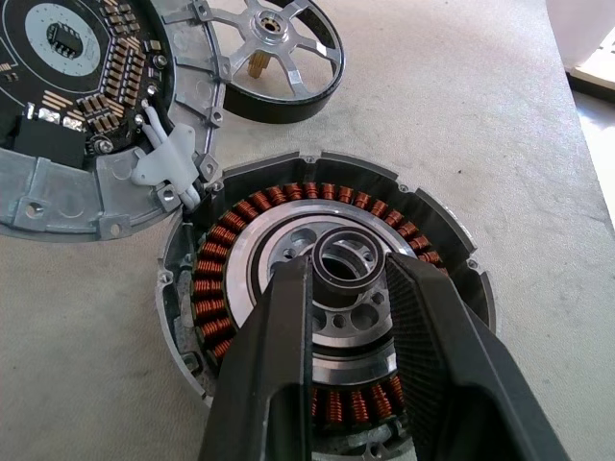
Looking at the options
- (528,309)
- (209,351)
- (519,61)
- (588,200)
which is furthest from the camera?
(519,61)

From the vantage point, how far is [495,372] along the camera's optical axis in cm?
6.1

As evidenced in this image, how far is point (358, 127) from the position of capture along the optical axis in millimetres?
201

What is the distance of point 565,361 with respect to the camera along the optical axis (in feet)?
0.47

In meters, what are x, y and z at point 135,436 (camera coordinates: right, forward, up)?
(-0.047, 0.101, -0.054)

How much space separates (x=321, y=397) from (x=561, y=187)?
187 mm

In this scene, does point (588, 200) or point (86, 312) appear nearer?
point (86, 312)

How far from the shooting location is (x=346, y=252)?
0.387 feet

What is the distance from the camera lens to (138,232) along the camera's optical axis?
5.44 inches

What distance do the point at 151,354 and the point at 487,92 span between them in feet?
0.83

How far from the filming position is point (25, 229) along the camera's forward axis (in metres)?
0.08

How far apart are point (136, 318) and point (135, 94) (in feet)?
0.22

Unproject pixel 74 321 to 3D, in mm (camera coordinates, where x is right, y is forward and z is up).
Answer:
(-73, 115, -27)

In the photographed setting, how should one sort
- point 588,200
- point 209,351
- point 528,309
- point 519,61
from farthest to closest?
point 519,61, point 588,200, point 528,309, point 209,351

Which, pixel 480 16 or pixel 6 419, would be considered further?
pixel 480 16

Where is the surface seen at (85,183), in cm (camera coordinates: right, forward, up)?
(-5.4, 9.0, 1.2)

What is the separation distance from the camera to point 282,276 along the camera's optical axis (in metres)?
0.09

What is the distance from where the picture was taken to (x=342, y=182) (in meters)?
0.14

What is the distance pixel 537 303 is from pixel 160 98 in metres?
0.16

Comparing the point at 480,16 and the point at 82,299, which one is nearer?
the point at 82,299

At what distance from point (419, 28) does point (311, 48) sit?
14.0cm

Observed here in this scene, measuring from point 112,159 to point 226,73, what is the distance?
0.05 meters

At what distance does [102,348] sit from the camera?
11.2 centimetres
